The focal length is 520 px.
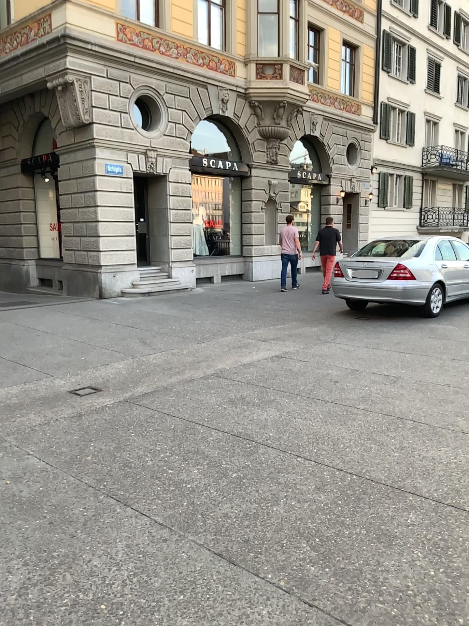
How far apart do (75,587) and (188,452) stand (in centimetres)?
139

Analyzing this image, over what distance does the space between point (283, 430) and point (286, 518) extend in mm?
1239

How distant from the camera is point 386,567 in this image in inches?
90.2

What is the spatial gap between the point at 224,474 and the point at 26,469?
50.4 inches

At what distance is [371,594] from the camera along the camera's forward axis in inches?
83.7

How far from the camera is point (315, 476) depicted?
315 cm

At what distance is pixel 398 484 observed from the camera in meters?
3.03

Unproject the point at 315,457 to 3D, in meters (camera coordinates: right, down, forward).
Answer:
(0.52, 0.96, 3.43)

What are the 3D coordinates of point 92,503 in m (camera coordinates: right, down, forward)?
(-0.79, 1.07, 2.89)

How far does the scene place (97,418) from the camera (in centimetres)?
422

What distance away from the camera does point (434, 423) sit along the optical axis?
3.94 m

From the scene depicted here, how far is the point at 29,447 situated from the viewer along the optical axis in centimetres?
368

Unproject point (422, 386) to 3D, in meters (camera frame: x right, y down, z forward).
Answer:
(1.73, 0.70, 4.83)

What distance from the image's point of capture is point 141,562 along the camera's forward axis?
2359mm

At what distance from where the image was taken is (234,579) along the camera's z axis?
2.23 metres
